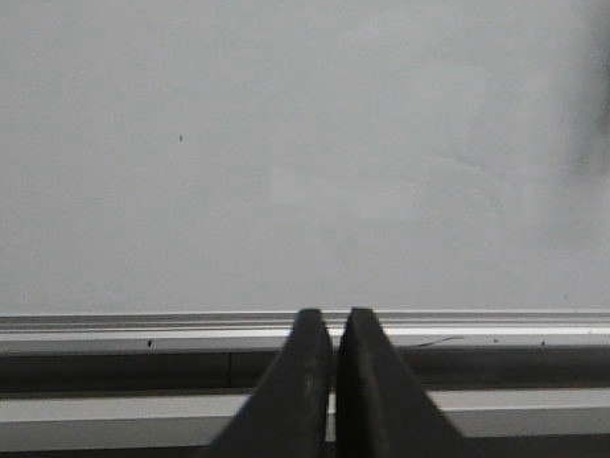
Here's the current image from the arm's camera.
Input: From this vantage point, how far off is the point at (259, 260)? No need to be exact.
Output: 0.30 m.
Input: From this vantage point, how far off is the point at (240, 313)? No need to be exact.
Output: 0.32 m.
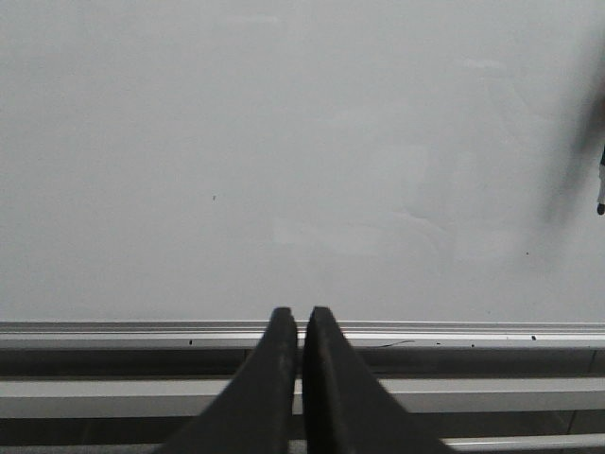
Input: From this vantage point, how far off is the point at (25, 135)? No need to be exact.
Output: 0.26 m.
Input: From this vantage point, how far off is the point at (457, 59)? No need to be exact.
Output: 0.26 m.
